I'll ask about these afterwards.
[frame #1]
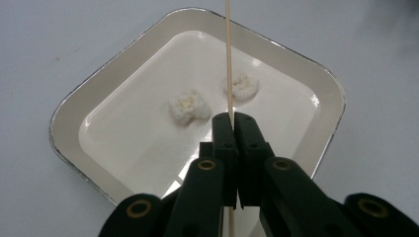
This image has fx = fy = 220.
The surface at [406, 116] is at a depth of 0.159 m.
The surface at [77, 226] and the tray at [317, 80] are 0.182 m apart.
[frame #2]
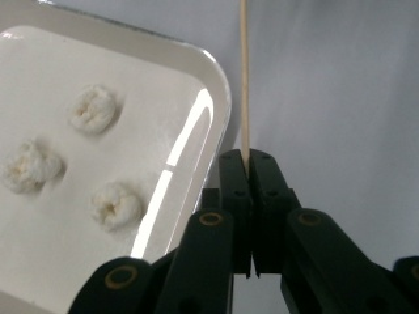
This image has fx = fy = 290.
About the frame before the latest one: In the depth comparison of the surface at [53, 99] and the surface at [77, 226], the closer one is the surface at [77, 226].
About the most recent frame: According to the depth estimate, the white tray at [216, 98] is 0.140 m from the camera.
